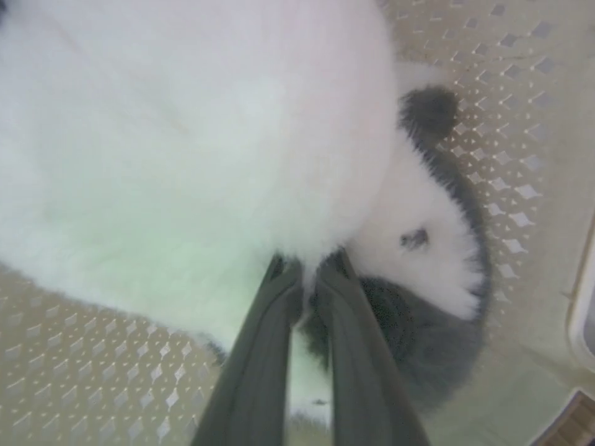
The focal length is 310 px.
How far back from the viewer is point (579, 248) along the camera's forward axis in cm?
11.0

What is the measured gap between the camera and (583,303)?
0.108 meters

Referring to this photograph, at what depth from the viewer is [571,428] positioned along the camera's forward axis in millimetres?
102

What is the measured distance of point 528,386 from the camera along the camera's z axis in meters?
0.119

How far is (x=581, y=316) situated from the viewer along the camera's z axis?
0.356 ft

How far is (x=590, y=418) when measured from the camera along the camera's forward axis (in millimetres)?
99

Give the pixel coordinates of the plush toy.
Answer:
(171, 143)

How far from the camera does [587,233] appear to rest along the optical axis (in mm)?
106

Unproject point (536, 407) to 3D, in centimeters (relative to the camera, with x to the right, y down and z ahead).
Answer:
(9.4, 7.3, 11.1)

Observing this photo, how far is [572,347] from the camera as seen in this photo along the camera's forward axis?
0.108 meters

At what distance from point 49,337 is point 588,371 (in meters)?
0.256

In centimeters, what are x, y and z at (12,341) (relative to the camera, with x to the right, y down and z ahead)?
(-14.9, 6.2, 16.2)
